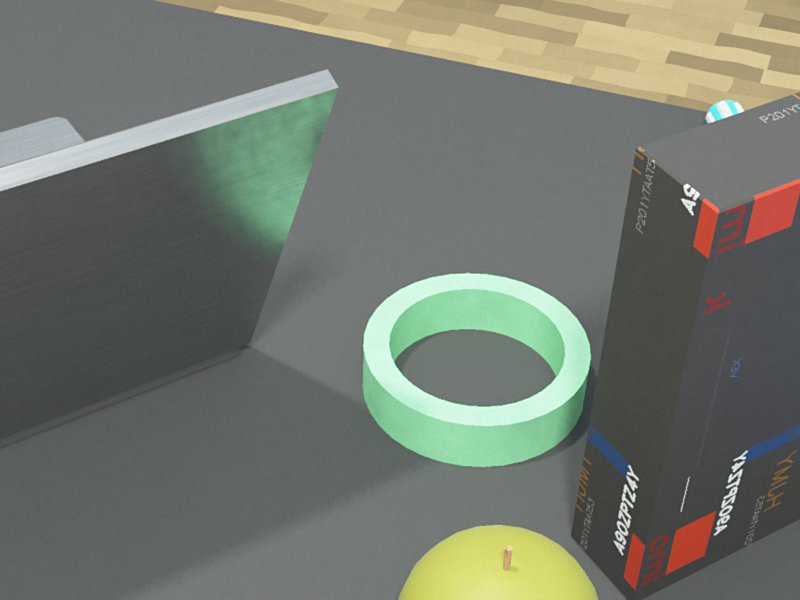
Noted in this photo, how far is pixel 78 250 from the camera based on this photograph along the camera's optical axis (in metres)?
0.486

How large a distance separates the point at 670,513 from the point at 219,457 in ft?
0.622

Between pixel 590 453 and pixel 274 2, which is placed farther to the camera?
pixel 274 2

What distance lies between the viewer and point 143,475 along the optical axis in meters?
0.586

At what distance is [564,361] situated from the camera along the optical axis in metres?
0.612

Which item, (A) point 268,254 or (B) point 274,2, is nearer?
(A) point 268,254

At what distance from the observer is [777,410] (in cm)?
51.5

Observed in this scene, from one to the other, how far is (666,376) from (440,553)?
0.316 ft

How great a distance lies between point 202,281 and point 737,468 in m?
0.214

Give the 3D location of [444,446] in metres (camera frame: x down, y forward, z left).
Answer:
(0.060, 0.591, -0.018)

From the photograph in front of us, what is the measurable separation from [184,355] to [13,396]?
0.263ft

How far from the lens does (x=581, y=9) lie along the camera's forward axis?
2485 mm

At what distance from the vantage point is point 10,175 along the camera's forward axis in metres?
0.432

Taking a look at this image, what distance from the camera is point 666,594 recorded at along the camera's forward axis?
1.798 ft

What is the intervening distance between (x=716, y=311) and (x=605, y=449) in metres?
0.089

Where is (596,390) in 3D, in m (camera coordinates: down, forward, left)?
(0.033, 0.516, -0.071)

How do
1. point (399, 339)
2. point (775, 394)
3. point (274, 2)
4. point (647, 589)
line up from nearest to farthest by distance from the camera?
1. point (775, 394)
2. point (647, 589)
3. point (399, 339)
4. point (274, 2)

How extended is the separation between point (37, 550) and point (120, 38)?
391mm

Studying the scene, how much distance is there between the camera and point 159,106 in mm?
797

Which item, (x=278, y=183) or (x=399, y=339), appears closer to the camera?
(x=278, y=183)

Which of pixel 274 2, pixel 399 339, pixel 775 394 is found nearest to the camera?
pixel 775 394

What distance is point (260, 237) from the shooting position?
1.806 ft

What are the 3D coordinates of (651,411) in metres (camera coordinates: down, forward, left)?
(0.038, 0.489, -0.086)
